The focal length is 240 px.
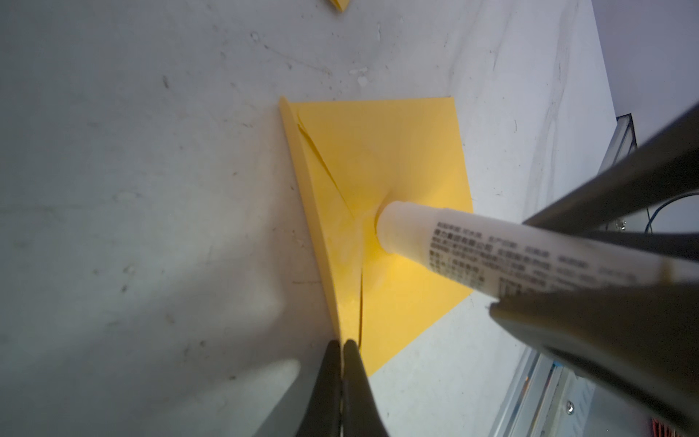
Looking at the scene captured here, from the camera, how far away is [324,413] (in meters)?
0.06

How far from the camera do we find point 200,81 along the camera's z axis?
3.00 inches

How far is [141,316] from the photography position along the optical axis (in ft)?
0.22

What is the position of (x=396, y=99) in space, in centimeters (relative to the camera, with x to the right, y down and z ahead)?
(2.6, -5.4, 12.1)

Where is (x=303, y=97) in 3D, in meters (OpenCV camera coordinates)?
(-0.015, -0.043, 0.094)

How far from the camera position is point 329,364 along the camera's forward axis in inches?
3.15

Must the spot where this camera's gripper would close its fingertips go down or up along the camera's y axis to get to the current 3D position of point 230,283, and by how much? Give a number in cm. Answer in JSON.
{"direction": "up", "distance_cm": 3.0}

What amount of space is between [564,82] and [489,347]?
0.27m

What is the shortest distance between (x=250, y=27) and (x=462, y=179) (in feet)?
0.42

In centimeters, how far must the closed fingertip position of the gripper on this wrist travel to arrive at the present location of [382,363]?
2.7

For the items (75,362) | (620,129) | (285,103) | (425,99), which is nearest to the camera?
(75,362)

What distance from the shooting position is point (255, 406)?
83mm

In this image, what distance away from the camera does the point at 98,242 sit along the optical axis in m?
0.06

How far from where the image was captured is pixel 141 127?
6.9 cm

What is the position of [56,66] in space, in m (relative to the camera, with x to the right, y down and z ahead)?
(-0.071, -0.034, 0.060)

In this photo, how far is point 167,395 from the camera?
0.07m

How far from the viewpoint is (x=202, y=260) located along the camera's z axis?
0.248 feet

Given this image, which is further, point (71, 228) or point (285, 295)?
point (285, 295)

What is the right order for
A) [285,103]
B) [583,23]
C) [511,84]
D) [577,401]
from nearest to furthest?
[285,103] < [511,84] < [577,401] < [583,23]

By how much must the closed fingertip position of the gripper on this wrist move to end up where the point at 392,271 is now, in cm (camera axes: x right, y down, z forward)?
(2.3, -2.6, 1.9)

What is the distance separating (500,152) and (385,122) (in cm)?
11.2

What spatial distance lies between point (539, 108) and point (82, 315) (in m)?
0.31

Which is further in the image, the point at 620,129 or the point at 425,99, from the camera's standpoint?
the point at 620,129

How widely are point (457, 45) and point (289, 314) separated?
173mm

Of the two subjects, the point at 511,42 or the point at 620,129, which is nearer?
the point at 511,42

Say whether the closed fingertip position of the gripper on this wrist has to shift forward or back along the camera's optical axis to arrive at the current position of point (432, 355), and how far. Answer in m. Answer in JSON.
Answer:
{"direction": "forward", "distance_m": 0.034}

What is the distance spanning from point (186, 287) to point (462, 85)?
0.17 m
